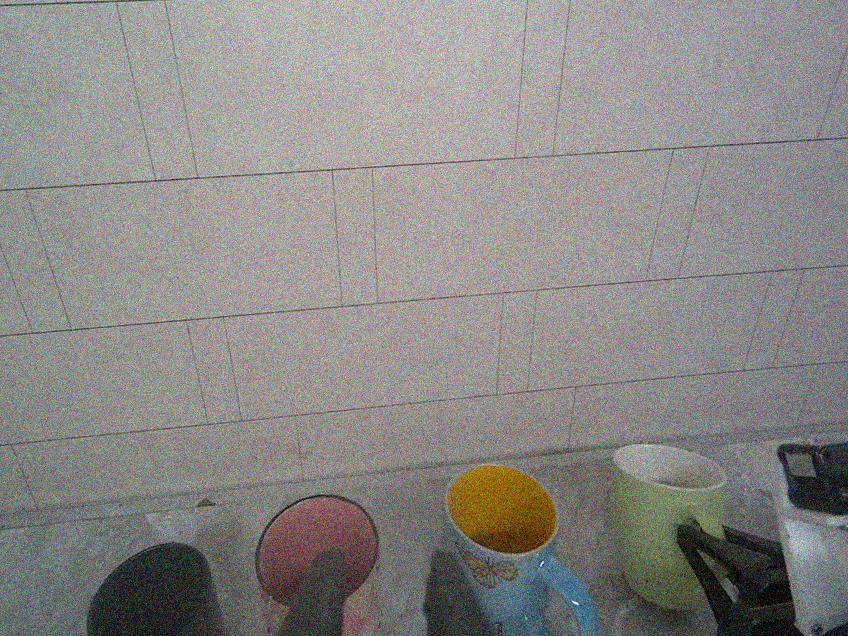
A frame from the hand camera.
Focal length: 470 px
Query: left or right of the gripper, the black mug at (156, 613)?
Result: left
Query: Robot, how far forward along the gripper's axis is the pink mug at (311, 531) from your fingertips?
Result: around 20 centimeters
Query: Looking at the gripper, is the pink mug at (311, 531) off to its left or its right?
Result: left
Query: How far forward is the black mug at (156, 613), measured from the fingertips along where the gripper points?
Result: around 17 centimeters
